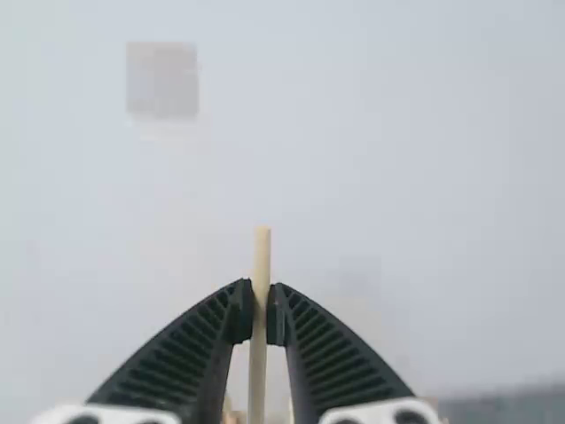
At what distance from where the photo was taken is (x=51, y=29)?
0.324 metres

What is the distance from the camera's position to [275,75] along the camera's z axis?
0.353m

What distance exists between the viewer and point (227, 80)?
13.84 inches

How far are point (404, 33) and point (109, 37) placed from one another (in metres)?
0.248

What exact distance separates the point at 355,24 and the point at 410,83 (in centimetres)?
7.3

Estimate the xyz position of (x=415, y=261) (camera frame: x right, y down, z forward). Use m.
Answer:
(0.142, 0.053, 0.434)

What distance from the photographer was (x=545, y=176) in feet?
1.361

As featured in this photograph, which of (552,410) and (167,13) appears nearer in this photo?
(167,13)

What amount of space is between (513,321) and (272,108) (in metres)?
0.373

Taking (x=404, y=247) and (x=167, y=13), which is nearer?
(x=167, y=13)

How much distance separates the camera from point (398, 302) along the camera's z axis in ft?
1.485

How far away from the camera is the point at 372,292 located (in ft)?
1.458

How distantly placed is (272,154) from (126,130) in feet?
0.437

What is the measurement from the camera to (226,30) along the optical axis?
332 mm

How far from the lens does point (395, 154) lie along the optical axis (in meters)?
0.386

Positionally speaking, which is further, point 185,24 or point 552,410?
point 552,410

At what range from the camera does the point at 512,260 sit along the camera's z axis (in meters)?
0.447

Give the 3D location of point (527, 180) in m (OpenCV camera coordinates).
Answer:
(0.249, -0.032, 0.415)

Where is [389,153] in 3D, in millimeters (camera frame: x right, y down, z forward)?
(102, -56, 385)

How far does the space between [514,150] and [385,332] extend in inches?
9.32

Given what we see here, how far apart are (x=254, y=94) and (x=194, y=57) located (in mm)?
58
